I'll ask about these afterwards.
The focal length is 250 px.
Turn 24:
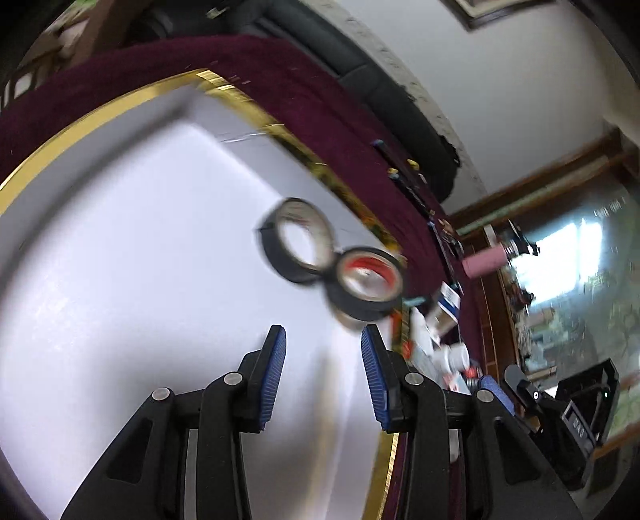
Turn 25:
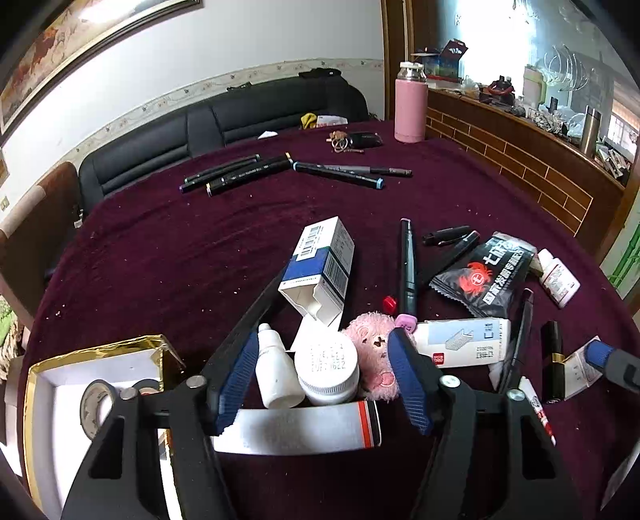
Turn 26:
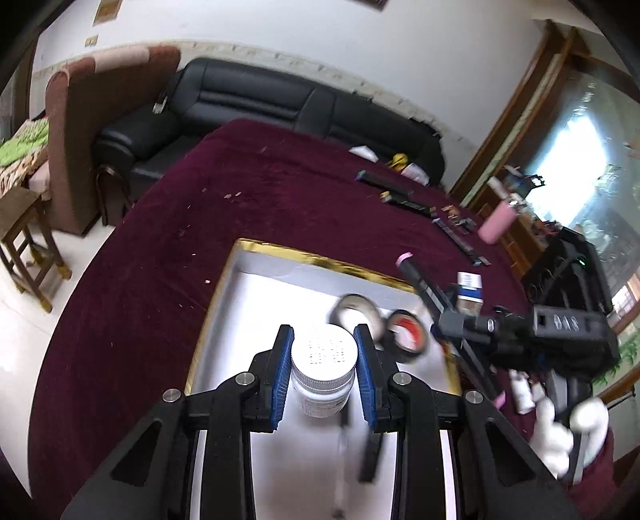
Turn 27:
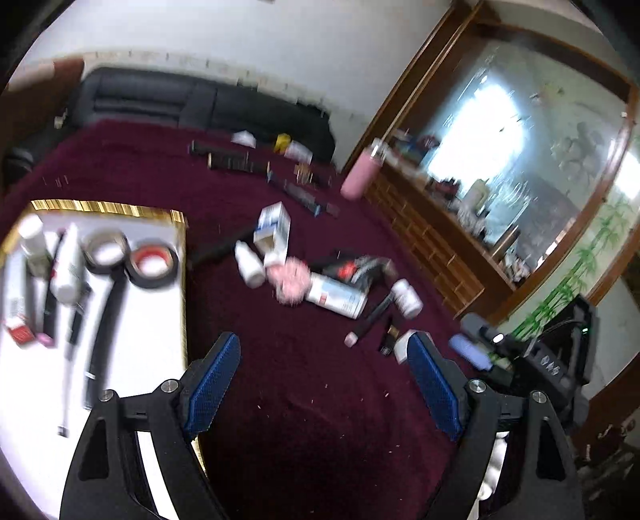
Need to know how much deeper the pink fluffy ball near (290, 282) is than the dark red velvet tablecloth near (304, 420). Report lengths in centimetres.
9.1 cm
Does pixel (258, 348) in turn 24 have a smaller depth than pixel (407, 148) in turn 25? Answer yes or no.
yes
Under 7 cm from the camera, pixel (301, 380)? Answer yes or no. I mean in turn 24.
no
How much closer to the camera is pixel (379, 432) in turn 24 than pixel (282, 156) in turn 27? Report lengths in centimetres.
52.8 cm
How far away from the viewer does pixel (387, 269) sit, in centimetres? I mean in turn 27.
39.5 cm
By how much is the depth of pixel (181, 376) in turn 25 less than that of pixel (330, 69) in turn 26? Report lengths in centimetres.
100.9 cm
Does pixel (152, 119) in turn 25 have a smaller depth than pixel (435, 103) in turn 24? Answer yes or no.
yes
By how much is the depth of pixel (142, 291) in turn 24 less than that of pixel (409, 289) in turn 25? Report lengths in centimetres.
7.1 cm
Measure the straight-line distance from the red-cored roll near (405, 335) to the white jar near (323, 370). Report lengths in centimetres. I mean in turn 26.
17.5 cm
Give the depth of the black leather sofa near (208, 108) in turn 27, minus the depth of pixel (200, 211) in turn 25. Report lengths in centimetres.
75.0 cm
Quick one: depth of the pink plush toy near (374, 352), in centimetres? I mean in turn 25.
13.6 cm
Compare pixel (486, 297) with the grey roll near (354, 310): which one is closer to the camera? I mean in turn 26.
the grey roll near (354, 310)
